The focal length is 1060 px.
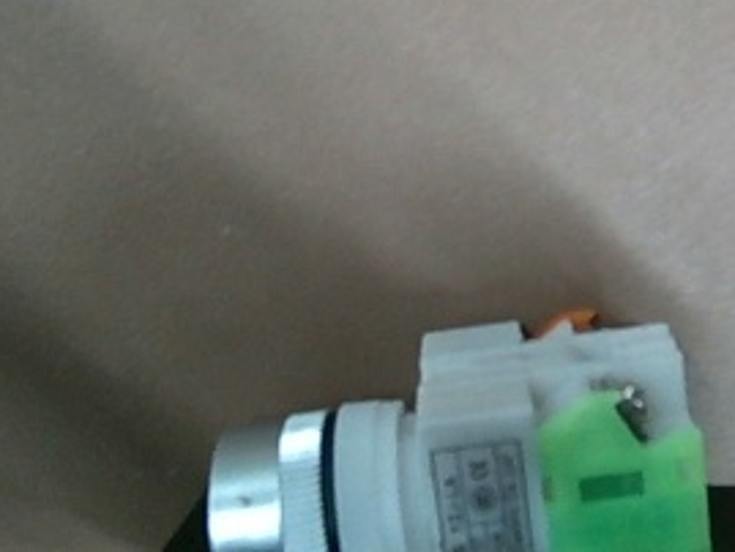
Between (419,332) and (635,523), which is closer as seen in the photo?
(635,523)

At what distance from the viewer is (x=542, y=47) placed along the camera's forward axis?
0.14 meters

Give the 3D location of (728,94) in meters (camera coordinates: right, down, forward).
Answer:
(0.050, -0.025, 0.140)

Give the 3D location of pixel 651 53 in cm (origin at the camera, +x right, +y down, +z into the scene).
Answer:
(3.9, -3.0, 13.9)

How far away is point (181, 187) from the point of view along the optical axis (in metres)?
0.15

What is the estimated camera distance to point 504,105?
0.465 feet

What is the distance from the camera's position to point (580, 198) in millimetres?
145

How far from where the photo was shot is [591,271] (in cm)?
14.9

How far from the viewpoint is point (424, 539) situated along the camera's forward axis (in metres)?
0.13

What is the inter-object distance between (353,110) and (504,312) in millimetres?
36

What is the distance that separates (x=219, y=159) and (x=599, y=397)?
59mm

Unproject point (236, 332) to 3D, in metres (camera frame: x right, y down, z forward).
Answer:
(-0.017, 0.007, 0.152)

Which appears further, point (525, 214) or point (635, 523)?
point (525, 214)

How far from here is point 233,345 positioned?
0.15 m

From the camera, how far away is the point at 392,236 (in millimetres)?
148

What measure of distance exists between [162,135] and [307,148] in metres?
0.02

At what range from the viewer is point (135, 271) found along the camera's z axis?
0.15 m

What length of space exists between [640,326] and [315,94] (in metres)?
0.05

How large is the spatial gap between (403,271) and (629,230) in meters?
0.03

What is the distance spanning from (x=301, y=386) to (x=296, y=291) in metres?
0.01
